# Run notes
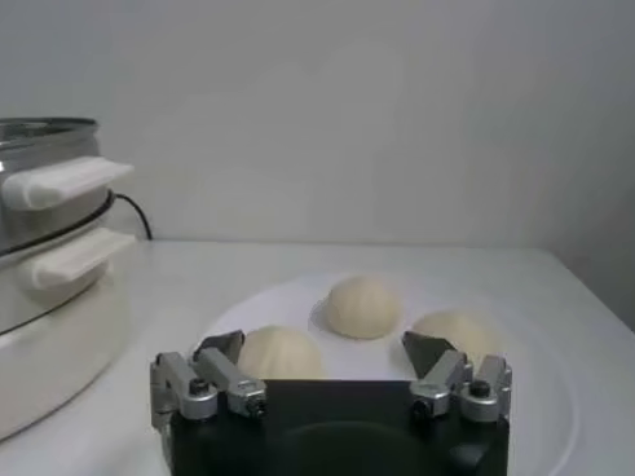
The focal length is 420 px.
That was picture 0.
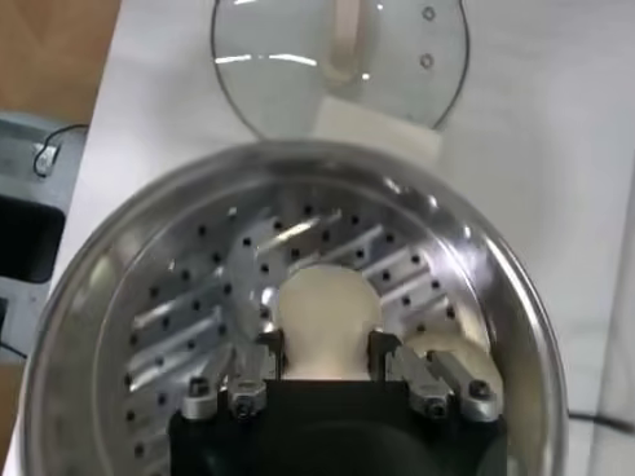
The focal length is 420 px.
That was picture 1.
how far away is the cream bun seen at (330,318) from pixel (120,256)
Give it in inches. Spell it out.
five inches
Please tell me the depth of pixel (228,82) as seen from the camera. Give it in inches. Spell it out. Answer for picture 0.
twenty-three inches
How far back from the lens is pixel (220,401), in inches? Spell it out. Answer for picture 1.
six inches
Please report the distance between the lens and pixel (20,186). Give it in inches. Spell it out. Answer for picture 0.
ten inches
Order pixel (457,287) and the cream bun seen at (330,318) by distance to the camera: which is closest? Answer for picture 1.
the cream bun seen at (330,318)
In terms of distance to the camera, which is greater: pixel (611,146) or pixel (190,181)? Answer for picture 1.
pixel (611,146)
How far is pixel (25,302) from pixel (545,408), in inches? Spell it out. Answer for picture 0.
sixteen inches
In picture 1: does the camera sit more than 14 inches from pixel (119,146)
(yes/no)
yes
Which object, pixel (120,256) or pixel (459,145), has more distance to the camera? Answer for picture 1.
pixel (459,145)
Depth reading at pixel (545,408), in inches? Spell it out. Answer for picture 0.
thirteen inches
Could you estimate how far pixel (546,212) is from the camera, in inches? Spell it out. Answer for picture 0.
twenty-four inches
